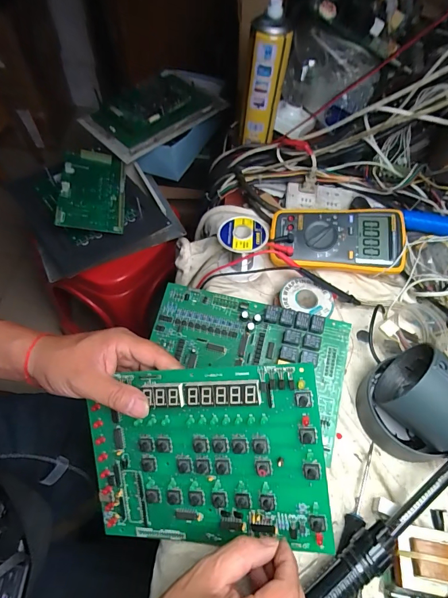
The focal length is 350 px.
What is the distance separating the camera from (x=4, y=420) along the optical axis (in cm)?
48.3

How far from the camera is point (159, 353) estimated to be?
31.9 cm

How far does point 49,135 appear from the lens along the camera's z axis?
1.455 metres

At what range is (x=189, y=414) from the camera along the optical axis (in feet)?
1.018

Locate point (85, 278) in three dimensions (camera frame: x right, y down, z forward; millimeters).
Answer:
(-290, -44, 726)

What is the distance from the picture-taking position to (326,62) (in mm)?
618

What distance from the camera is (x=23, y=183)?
0.763 m

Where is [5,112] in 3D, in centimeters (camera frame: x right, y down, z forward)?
(-78.9, -67.1, 125.6)

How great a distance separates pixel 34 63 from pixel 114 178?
0.893m

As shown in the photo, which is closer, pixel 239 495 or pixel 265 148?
pixel 239 495

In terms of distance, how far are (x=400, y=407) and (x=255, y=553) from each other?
0.617ft

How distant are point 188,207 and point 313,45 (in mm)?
496

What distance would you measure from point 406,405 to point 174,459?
226 mm

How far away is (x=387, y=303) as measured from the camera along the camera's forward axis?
1.514 feet

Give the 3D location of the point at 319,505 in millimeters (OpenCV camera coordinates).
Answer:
(78, 168, 285)

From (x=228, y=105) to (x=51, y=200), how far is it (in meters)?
0.454

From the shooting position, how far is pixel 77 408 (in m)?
0.530

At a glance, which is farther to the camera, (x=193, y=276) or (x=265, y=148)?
(x=265, y=148)

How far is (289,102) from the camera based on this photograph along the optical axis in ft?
2.142

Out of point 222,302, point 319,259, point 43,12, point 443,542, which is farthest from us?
point 43,12

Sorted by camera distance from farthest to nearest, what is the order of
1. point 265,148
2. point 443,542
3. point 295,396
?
1. point 265,148
2. point 443,542
3. point 295,396

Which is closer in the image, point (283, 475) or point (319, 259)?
point (283, 475)

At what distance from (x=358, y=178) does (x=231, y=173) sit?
0.206m
